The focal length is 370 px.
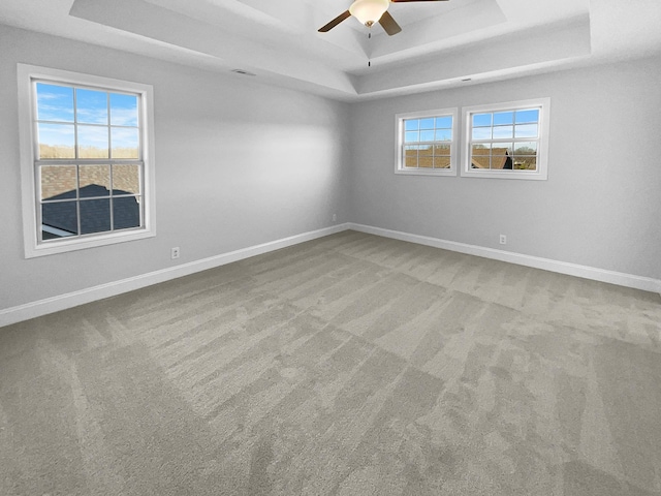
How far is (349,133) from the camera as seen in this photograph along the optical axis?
6.93m

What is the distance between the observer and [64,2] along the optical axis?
264 cm

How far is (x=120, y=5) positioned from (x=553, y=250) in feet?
17.8

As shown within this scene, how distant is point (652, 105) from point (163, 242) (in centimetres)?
562

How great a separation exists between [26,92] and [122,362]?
2.45m

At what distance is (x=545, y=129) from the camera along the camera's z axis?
15.3 ft

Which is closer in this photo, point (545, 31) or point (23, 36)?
point (23, 36)

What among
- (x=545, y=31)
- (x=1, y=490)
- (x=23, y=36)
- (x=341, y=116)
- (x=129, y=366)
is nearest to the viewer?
(x=1, y=490)

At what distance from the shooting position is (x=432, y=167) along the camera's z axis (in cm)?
605

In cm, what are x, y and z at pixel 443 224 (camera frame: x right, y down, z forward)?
(182, -37, 591)

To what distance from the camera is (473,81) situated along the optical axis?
4.97 m

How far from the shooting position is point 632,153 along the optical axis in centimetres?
411

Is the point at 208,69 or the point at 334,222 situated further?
the point at 334,222

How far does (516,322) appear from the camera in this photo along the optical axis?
3299mm

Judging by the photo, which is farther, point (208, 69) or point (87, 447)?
point (208, 69)

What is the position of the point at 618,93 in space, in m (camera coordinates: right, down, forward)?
(3.22, -1.73, 4.12)

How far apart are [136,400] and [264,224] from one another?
362cm

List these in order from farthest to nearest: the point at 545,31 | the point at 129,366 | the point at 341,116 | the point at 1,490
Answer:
the point at 341,116 → the point at 545,31 → the point at 129,366 → the point at 1,490

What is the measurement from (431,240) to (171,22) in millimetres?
4552

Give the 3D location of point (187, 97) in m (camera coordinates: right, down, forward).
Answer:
(-1.68, -1.77, 4.32)

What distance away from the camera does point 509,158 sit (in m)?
5.24

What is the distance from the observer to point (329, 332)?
311 cm

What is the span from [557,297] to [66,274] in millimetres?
4990
